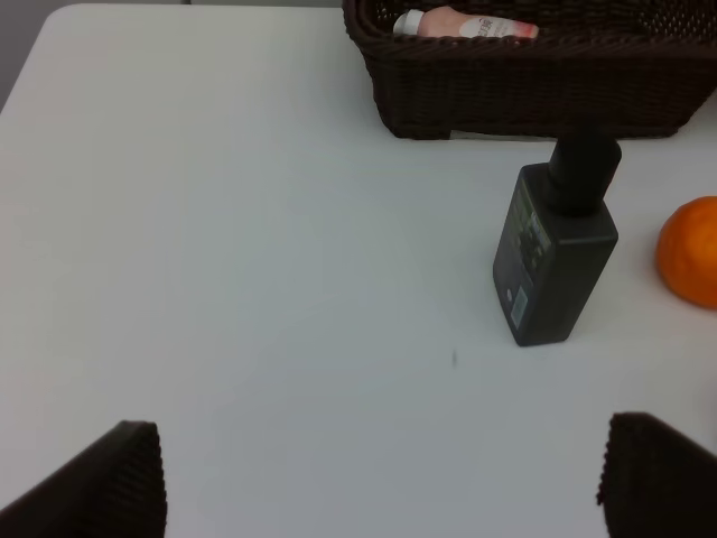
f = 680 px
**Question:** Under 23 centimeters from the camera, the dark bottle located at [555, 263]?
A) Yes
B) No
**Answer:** B

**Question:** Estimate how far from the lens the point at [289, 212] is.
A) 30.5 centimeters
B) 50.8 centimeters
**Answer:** B

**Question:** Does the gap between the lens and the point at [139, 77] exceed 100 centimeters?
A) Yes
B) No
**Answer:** B

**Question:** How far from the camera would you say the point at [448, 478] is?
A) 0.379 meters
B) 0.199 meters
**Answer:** A

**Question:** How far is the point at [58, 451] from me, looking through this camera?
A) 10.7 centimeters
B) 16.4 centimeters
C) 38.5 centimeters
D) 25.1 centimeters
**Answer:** C

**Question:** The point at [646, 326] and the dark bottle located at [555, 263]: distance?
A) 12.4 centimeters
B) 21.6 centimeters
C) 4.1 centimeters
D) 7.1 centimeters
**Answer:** A

